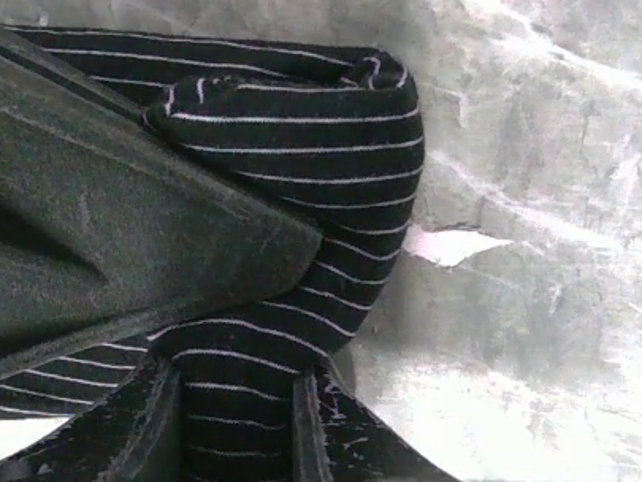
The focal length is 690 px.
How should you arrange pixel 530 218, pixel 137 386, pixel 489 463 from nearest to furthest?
pixel 137 386, pixel 530 218, pixel 489 463

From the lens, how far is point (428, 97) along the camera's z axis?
0.443ft

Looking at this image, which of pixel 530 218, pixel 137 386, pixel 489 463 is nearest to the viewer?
pixel 137 386

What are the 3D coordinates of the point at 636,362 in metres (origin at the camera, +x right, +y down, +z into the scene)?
(0.064, 0.025, 0.141)

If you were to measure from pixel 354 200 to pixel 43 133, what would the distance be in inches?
2.03

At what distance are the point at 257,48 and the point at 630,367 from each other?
9.8cm

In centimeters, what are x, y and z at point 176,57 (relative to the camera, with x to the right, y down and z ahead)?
(-2.8, -3.5, 13.2)

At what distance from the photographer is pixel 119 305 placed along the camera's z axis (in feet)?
0.375

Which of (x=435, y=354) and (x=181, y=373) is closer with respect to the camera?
(x=181, y=373)

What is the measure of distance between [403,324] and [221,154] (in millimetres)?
62

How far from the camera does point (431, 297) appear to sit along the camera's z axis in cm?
14.8

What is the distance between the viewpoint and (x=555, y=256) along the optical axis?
139mm

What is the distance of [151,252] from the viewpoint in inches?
4.44

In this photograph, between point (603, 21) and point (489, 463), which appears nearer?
point (603, 21)

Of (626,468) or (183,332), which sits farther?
(626,468)

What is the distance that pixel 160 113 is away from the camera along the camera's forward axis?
0.364 ft

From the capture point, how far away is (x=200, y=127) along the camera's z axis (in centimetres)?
11.0

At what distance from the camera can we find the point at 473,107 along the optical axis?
0.134 m

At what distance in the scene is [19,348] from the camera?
0.367ft

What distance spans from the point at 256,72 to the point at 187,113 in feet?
0.064

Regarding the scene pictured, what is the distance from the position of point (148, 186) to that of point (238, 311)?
0.091 feet

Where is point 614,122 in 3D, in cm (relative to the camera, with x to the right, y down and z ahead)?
(5.3, -2.1, 12.8)

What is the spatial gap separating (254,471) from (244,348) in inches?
0.87
